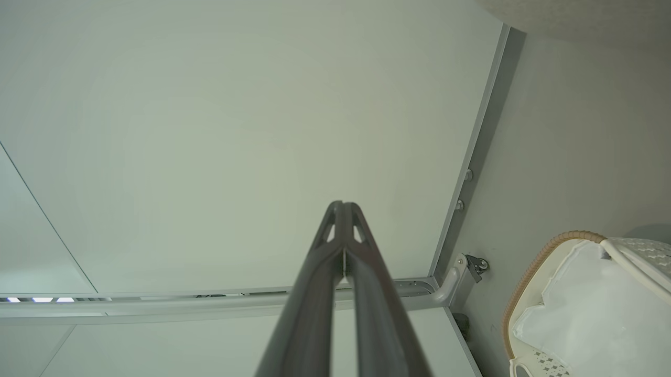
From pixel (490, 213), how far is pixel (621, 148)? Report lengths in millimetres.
351
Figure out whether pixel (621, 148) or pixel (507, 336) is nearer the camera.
pixel (621, 148)
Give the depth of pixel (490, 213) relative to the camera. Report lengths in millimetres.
711
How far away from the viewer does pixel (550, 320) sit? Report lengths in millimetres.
425
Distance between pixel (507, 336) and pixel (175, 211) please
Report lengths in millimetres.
815
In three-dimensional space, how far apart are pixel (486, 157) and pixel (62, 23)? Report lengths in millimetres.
1029
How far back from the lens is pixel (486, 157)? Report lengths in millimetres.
730
